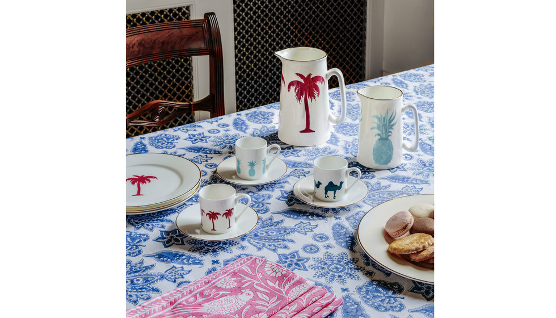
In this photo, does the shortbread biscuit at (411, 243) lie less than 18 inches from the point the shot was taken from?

No.

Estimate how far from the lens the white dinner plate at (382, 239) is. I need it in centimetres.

Close to 112.3 centimetres.

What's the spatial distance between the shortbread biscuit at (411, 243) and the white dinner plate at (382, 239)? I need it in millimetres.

My estimate is 63 millimetres.

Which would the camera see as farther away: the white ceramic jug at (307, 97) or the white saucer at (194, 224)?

The white ceramic jug, I'd say.

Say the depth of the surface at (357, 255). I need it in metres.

I'd estimate 1.106 metres.

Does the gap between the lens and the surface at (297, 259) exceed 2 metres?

No.

